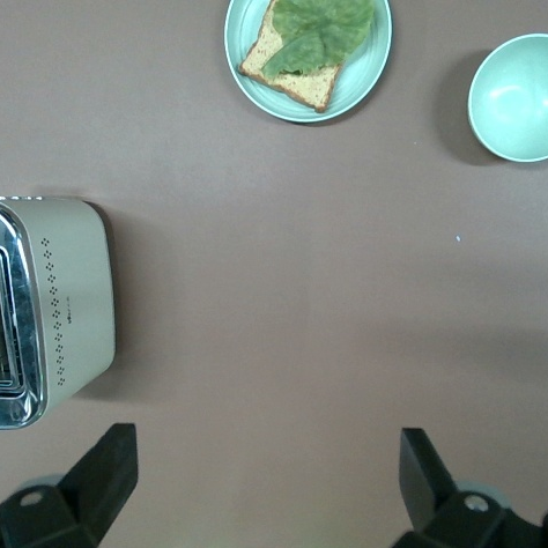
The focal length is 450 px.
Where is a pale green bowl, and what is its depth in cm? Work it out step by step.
Pixel: (533, 89)
Edges: (531, 35), (531, 161)
Span in the image = 161 − 35 = 126 px
Real span ≈ 13.5 cm
Distance from the camera = focal length × real span ÷ span in the image = 450 × 13.5 ÷ 126 = 48.2 cm
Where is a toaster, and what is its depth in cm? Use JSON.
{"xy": [24, 259], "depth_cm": 45.0}
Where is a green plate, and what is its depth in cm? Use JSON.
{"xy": [358, 75], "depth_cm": 54.6}
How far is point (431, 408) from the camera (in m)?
0.625
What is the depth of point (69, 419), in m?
0.681
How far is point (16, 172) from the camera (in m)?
0.616
